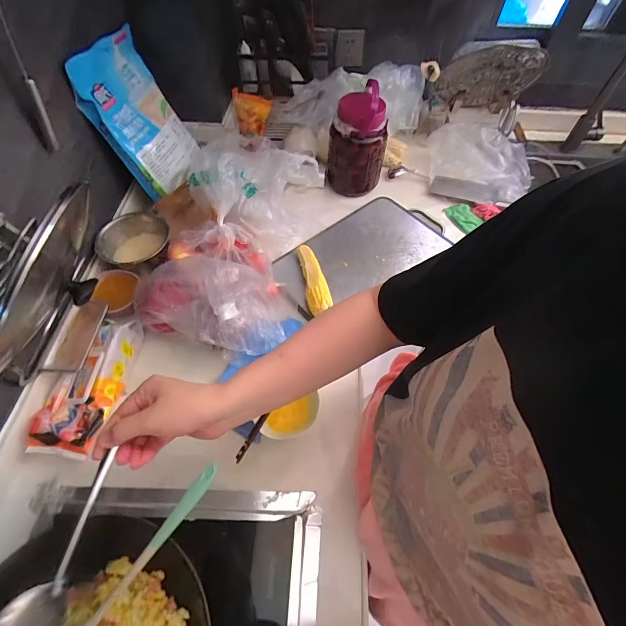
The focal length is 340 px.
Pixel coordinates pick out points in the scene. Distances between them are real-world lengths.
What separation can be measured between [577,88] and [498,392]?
1.225 meters

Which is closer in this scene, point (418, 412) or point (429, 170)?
point (418, 412)

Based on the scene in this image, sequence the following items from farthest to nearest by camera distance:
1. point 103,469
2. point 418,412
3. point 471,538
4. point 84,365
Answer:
1. point 84,365
2. point 103,469
3. point 418,412
4. point 471,538

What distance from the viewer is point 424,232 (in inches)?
34.36

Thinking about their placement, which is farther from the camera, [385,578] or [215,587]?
[215,587]

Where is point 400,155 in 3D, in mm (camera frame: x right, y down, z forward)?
(257, -466, 1002)

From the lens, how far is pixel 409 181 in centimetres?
97.8

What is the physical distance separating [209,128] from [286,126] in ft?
0.795

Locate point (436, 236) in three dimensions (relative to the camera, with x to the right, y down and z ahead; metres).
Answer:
(0.312, -0.195, 0.863)

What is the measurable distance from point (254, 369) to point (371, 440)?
0.680 ft

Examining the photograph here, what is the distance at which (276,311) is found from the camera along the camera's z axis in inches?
28.30

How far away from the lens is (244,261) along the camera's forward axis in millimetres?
732

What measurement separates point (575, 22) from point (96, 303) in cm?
130.1

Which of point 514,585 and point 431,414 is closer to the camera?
point 514,585

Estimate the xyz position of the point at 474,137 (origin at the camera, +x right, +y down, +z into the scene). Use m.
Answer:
(0.427, -0.466, 0.901)

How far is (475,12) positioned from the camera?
2.592 feet

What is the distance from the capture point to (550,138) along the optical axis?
1.071 m

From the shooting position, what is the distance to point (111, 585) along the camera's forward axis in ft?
1.478

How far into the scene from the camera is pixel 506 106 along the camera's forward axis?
3.292 ft

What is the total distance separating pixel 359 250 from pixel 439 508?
2.087ft

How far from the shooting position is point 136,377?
0.705 meters

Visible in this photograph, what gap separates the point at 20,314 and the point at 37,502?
0.308m

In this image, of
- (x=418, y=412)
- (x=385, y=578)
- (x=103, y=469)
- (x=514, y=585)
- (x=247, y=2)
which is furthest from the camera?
(x=247, y=2)
